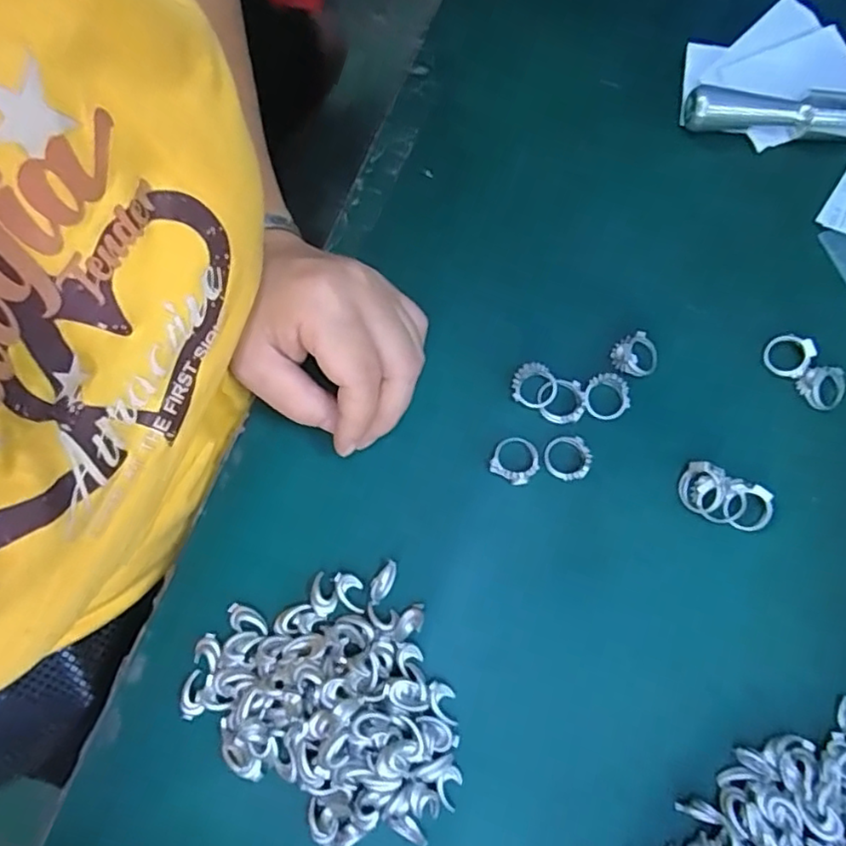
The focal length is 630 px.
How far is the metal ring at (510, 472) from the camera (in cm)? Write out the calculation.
Edge pixels: (488, 461), (539, 461)
Actual size ≈ 2.4 cm
Size in pixels = 539 − 488 = 51 px
Distance from the camera = focal length × actual size ÷ size in pixels = 630 × 2.4 ÷ 51 = 29.6 cm
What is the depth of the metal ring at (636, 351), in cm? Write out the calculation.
Edge pixels: (609, 354), (657, 354)
Actual size ≈ 2.4 cm
Size in pixels = 657 − 609 = 48 px
Distance from the camera = focal length × actual size ÷ size in pixels = 630 × 2.4 ÷ 48 = 31.5 cm
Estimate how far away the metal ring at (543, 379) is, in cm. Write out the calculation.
Edge pixels: (534, 362), (534, 409)
Actual size ≈ 2.3 cm
Size in pixels = 409 − 362 = 47 px
Distance from the camera = focal length × actual size ÷ size in pixels = 630 × 2.3 ÷ 47 = 30.8 cm
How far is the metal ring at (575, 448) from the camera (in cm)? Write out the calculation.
Edge pixels: (542, 457), (593, 457)
Actual size ≈ 2.4 cm
Size in pixels = 593 − 542 = 51 px
Distance from the camera = focal length × actual size ÷ size in pixels = 630 × 2.4 ÷ 51 = 29.6 cm
